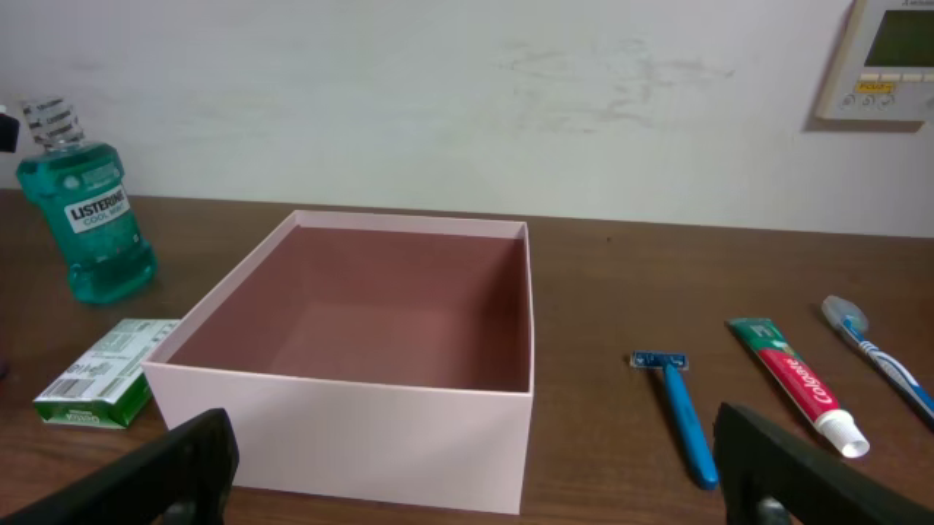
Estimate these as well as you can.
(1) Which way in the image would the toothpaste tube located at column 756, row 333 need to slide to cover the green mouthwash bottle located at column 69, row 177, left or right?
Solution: left
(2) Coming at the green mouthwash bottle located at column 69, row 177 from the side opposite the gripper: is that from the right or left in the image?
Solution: left
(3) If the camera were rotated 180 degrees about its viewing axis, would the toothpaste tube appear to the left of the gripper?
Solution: yes
